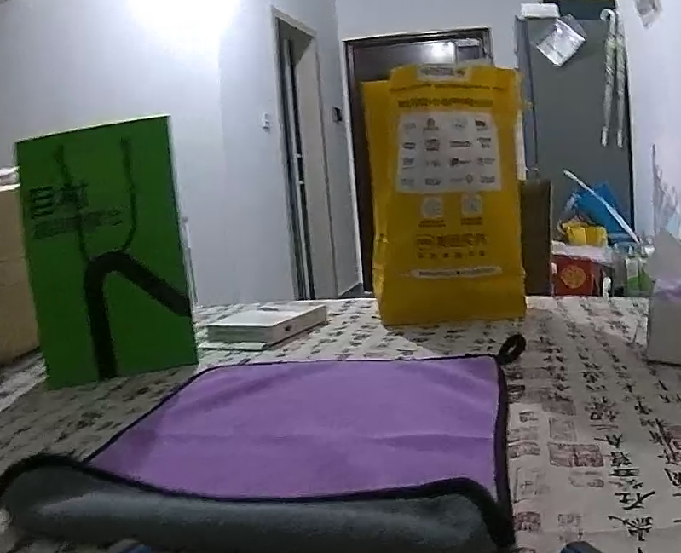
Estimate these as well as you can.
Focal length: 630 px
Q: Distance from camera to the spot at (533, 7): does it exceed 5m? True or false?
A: False.
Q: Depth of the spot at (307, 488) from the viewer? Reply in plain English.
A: Roughly 0.35m.
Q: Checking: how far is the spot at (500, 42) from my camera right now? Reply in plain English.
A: Its depth is about 4.67m.
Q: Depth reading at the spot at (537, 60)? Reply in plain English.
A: I'd estimate 3.11m.
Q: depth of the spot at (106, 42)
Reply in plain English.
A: It's about 3.18m away.
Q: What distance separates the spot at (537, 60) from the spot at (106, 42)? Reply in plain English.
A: Roughly 2.29m.
